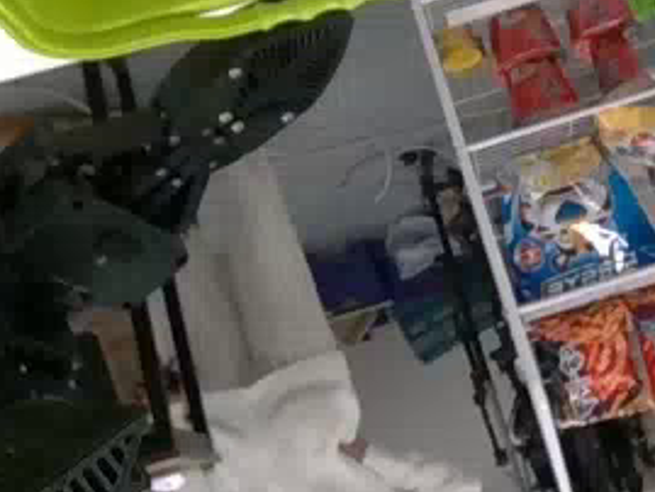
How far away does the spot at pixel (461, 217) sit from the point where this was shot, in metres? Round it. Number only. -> 3.61
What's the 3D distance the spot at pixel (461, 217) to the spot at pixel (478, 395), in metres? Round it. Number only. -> 0.66
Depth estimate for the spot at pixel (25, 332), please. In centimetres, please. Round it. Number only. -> 43
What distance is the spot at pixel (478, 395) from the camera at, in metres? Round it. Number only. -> 3.54
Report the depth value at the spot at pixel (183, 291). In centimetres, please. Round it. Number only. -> 241
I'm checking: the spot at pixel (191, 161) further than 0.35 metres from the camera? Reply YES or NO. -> YES
